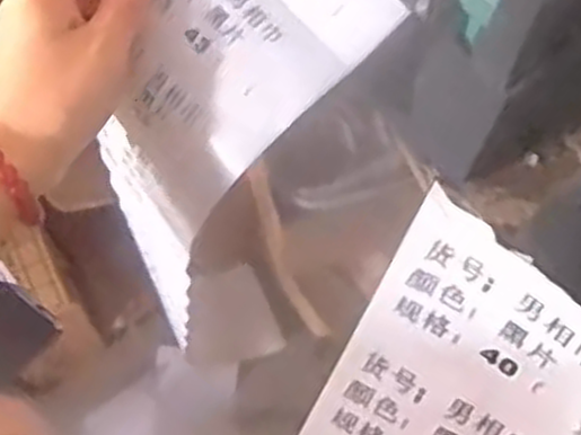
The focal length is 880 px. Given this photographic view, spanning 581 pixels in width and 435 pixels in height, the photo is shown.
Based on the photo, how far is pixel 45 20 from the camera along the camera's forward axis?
0.348 m

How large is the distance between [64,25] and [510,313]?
0.208 meters

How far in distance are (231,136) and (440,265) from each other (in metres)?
0.126

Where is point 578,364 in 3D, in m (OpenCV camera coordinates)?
(0.088, 0.045, 0.282)

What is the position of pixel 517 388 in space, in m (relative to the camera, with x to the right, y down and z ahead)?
(0.075, 0.057, 0.304)

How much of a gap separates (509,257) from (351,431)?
0.091m

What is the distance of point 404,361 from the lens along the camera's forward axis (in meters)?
0.317

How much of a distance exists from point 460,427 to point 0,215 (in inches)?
7.67

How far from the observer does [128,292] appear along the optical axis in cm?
108.5

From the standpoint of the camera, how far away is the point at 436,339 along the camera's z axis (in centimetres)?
31.0

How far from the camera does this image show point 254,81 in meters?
0.380

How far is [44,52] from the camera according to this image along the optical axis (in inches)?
13.57

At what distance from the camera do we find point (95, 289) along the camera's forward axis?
1.083 meters

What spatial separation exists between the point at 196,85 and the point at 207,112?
13 millimetres

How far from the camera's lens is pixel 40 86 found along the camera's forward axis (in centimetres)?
34.7

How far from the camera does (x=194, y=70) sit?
38.7cm

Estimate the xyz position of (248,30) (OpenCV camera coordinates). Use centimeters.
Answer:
(-1.9, -8.1, 38.3)
